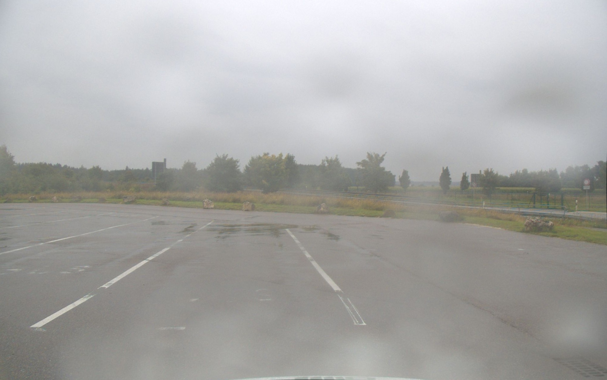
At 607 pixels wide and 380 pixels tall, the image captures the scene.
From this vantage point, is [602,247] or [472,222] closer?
[602,247]

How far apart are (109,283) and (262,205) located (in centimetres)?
2953

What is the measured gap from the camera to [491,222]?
22258mm

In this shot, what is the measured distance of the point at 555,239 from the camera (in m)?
15.1

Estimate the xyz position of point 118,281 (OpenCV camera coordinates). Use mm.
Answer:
(-3156, 1492, 8473)

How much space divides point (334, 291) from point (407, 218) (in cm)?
1994

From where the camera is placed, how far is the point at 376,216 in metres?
29.1

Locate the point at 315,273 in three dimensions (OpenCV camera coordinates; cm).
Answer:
(13, 152, 938)

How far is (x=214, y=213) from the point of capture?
109 feet

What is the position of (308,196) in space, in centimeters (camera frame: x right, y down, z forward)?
(-3, 76, 4174)

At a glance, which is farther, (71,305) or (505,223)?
(505,223)

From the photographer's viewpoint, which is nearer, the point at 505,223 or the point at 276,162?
the point at 505,223

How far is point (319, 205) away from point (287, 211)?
2.71 m

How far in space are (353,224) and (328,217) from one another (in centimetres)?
463

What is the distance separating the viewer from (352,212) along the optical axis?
3081 cm

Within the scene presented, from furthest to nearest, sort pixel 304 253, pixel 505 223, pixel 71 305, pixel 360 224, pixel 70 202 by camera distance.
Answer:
pixel 70 202
pixel 360 224
pixel 505 223
pixel 304 253
pixel 71 305

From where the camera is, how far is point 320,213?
3177 cm

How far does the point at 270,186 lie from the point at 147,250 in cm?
5885

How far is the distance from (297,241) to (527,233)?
800 cm

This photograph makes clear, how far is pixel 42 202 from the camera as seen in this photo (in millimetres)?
56830

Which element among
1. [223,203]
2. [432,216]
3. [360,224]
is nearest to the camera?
[360,224]

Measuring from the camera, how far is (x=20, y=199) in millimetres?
67616

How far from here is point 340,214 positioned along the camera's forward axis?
101 ft
